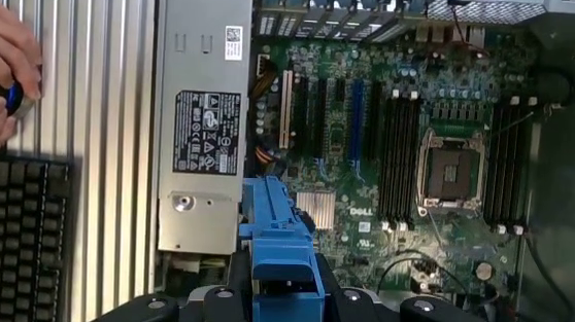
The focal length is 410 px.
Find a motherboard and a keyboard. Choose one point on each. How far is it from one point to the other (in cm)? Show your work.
Motherboard: at (402, 138), depth: about 46.6 cm
Keyboard: at (6, 262), depth: about 46.2 cm
Difference in the image plane: about 47.8 cm
Depth difference = 46.6 - 46.2 = 0.4 cm
Total distance = sqrt(difference in the image plane^2 + depth difference^2) = sqrt(47.8^2 + 0.4^2) = 47.8 cm
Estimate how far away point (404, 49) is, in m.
0.461
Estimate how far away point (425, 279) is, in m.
0.479
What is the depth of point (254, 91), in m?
0.401
